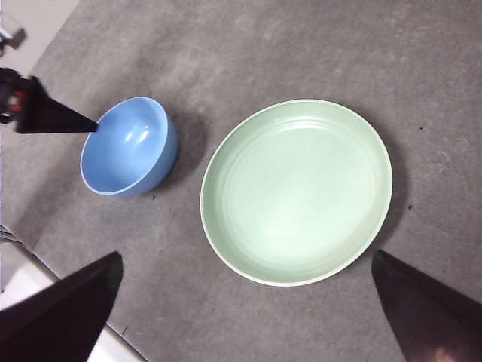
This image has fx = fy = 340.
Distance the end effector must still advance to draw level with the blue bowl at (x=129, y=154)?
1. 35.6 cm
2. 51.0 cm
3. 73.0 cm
1. 35.6 cm
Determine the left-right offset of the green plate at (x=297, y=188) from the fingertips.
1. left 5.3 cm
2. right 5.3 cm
2. right 5.3 cm
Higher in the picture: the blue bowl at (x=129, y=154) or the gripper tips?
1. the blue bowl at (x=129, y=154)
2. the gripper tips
1. the blue bowl at (x=129, y=154)
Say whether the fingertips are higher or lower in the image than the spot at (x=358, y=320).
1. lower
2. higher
2. higher
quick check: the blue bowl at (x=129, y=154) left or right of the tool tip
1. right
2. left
2. left
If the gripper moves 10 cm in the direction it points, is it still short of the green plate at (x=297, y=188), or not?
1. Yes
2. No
1. Yes
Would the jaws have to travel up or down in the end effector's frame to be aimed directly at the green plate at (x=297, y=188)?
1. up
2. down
2. down
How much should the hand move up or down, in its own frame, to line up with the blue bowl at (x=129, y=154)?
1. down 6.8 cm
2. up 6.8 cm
1. down 6.8 cm
